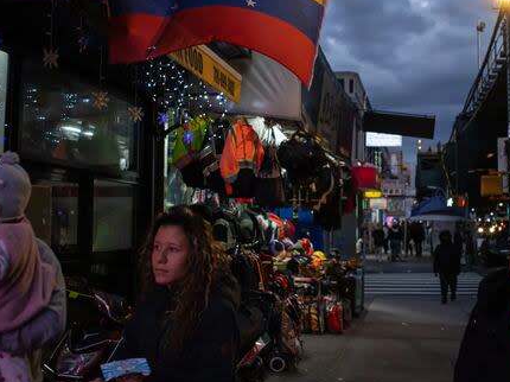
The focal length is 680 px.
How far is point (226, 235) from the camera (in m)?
7.547
